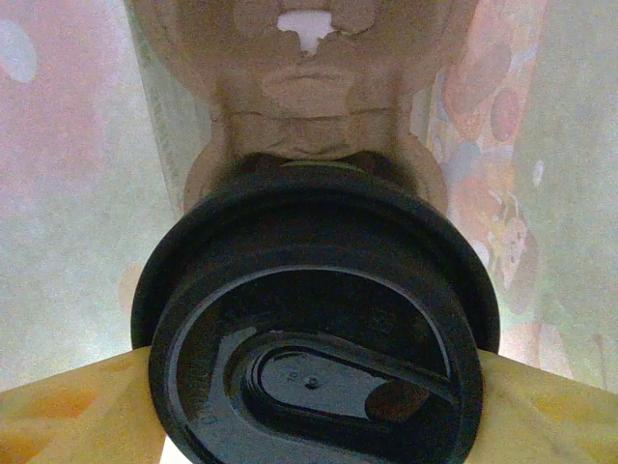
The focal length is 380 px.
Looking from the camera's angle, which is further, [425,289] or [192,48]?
[192,48]

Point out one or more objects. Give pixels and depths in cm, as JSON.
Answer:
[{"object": "takeout coffee", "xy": [319, 329], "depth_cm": 7.8}]

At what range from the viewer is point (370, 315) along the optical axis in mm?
77

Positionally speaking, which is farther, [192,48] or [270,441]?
[192,48]

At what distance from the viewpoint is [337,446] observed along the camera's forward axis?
0.085m

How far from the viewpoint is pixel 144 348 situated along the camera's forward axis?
88 millimetres

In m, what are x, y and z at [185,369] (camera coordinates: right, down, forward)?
(-0.026, 0.029, 0.080)

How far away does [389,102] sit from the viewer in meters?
0.138

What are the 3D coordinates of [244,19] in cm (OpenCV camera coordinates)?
(-2.4, -8.3, 14.7)

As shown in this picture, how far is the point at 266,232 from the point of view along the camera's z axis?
0.252 feet

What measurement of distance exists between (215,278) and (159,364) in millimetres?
24

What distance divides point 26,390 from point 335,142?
113 millimetres

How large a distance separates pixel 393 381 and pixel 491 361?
22 millimetres

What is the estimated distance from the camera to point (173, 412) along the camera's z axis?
0.083 metres

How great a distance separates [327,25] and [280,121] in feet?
0.151

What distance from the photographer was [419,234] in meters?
0.086

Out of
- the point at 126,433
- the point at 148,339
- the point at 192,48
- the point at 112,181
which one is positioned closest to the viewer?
the point at 126,433

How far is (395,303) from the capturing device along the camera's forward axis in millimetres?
76
